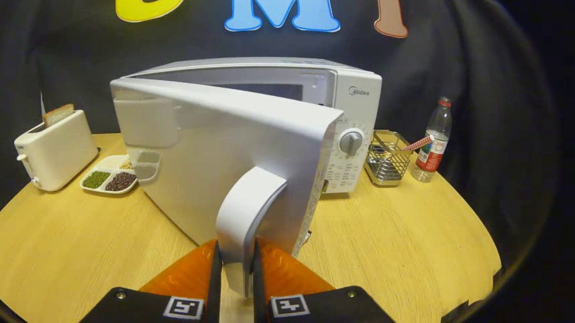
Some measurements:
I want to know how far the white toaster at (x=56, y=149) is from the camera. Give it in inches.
roughly 11.0 in
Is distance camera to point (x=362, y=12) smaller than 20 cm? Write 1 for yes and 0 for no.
0
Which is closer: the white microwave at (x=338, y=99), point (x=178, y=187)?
point (x=178, y=187)
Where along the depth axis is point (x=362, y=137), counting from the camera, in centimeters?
roughly 32.1 cm
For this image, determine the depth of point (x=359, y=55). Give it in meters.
roughly 0.591 m
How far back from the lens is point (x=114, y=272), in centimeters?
roughly 19.6 cm
